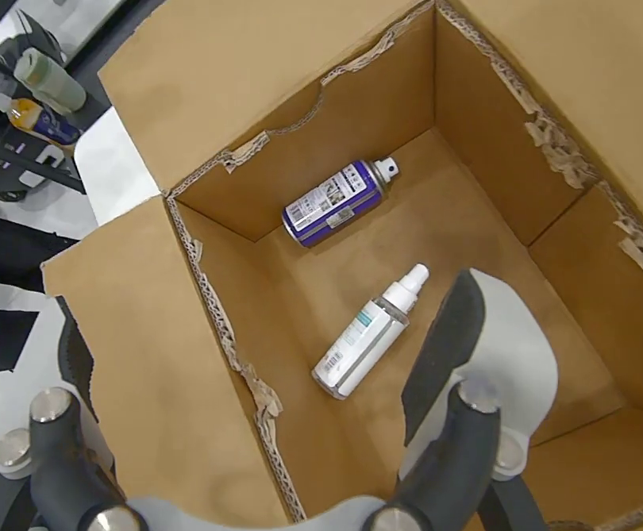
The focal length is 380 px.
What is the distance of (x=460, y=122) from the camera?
1.067 ft

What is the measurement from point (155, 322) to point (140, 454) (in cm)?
8.4

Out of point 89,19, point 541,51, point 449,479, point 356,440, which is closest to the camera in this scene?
point 449,479

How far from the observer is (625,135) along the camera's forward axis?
0.204 meters

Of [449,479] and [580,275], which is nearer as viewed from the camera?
[449,479]

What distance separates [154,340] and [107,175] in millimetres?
347

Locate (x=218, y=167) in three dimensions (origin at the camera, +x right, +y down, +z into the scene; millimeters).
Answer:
(-78, -70, 279)

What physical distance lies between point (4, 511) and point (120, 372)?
19.7 centimetres

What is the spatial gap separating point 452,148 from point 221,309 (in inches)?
10.50

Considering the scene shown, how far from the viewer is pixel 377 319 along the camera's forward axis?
340 mm

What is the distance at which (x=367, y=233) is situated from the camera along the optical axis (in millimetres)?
393

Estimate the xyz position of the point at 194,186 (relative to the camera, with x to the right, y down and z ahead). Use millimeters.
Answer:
(-98, -57, 282)

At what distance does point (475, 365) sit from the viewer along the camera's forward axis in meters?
0.082

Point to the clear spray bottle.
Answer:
(367, 336)

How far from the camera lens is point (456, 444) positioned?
2.86 inches

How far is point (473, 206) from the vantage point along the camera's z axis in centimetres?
37.1

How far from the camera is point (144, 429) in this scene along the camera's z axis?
0.239 metres

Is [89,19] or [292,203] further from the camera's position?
[89,19]
